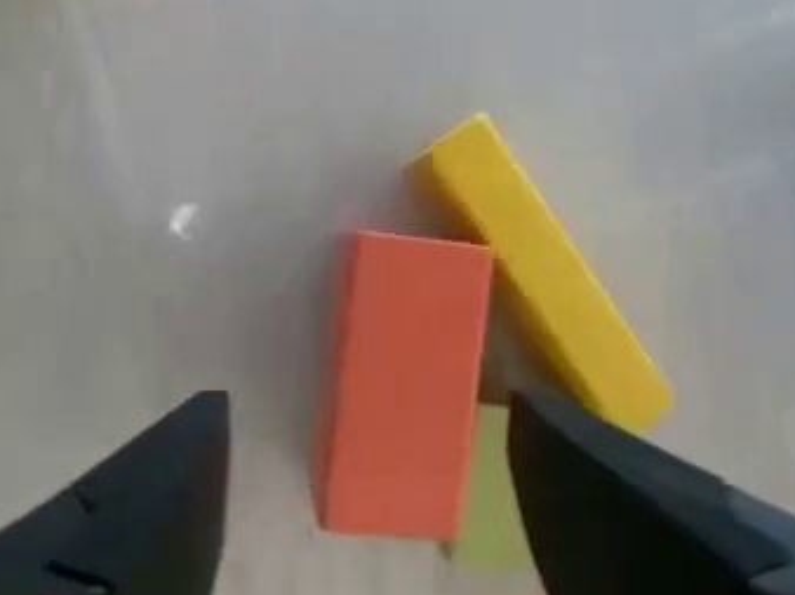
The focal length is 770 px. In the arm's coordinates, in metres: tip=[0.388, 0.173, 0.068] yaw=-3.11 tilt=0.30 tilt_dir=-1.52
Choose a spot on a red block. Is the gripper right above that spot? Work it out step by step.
Red block: pixel (401, 382)
Where the gripper would land: (370, 378)
Offset right in the picture ≈ 0.006 m
Offset up in the picture ≈ 0.000 m
Picture right, in the arm's axes = (cos(yaw), sin(yaw)) = (cos(-3.11), sin(-3.11)) = (-1.000, -0.032)
Picture up, in the arm's axes = (-sin(yaw), cos(yaw)) = (0.032, -1.000)
Move = offset right · picture right + offset up · picture up = 0.006 · (-1.000, -0.032) + 0.000 · (0.032, -1.000) = (-0.006, 0.000) m
Goal = tip + move = (0.388, 0.173) + (-0.006, 0.000) = (0.382, 0.173) m
Distance to move = √((-0.006)² + 0.000²) = 0.006 m
Lined up (within 0.02 m)? 0.006 < 0.02, so yes
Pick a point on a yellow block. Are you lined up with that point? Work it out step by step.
Yellow block: pixel (544, 302)
Where the gripper would land: (370, 378)
Offset right in the picture ≈ 0.036 m
Offset up in the picture ≈ 0.015 m
Picture right, in the arm's axes = (cos(yaw), sin(yaw)) = (cos(-3.11), sin(-3.11)) = (-1.000, -0.032)
Picture up, in the arm's axes = (-sin(yaw), cos(yaw)) = (0.032, -1.000)
Move = offset right · picture right + offset up · picture up = 0.036 · (-1.000, -0.032) + 0.015 · (0.032, -1.000) = (-0.036, -0.016) m
Goal = tip + move = (0.388, 0.173) + (-0.036, -0.016) = (0.352, 0.157) m
Distance to move = √((-0.036)² + (-0.016)²) = 0.039 m
Lined up (within 0.02 m)? 0.039 ≥ 0.02, so no
